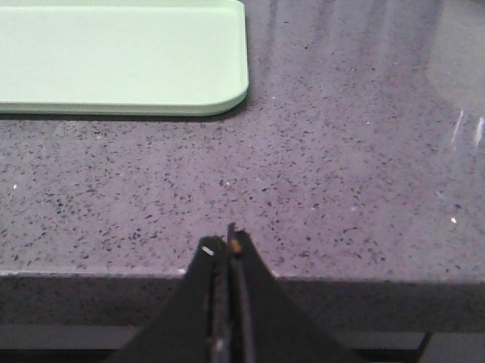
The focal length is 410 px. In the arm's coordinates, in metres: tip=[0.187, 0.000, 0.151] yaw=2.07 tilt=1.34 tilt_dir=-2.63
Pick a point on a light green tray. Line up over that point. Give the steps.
Light green tray: pixel (14, 69)
Spot straight below the gripper: (233, 356)
Offset right in the picture: about -0.173 m
Offset up in the picture: about 0.239 m
Picture right, in the arm's axes = (cos(yaw), sin(yaw)) = (cos(2.07), sin(2.07)) = (-0.479, 0.878)
Picture up, in the arm's axes = (-sin(yaw), cos(yaw)) = (-0.878, -0.479)
Move = offset right * picture right + offset up * picture up = -0.173 * (-0.479, 0.878) + 0.239 * (-0.878, -0.479) = (-0.127, -0.266) m
Goal = tip + move = (0.187, 0.000) + (-0.127, -0.266) = (0.060, -0.266) m
Length of the move = sqrt((-0.127)^2 + (-0.266)^2) = 0.295 m
Lined up before moving (within 0.02 m)? 0.295 >= 0.02, so no
